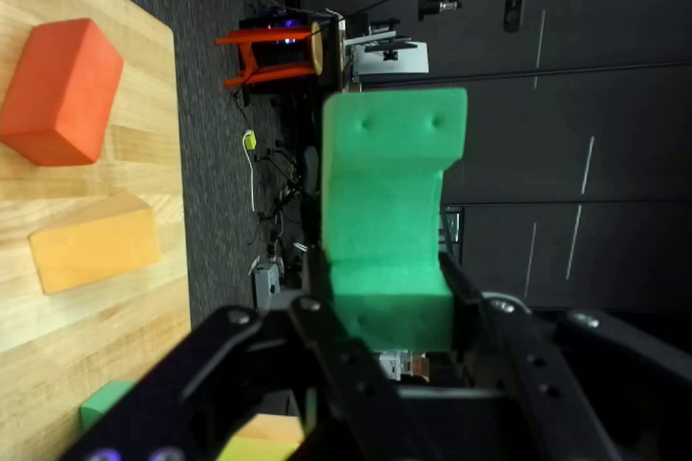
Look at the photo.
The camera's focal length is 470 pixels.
1. Looking at the green notched block near 384,210, would the red block near 60,95 have to come closer to the camera or go farther from it to end up there? Answer in JSON.
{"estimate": "closer"}
2. quick one: does the green notched block near 384,210 move right or left to get to the yellow-orange wedge? Answer in JSON.
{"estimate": "left"}
3. Going by the photo, to move the green notched block near 384,210 to where the red block near 60,95 is, would you go right or left? Answer in JSON.
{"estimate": "left"}
4. Down or up: in the picture, where is the red block near 60,95 compared with the yellow-orange wedge? Answer in JSON.
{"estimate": "up"}
5. Is the green notched block near 384,210 less than 2 cm wide from edge to edge? Answer in JSON.
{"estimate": false}
6. In the wrist camera image, which vertical direction is the green notched block near 384,210 from the red block near 60,95? Reply with down or up. Answer in JSON.
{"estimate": "down"}
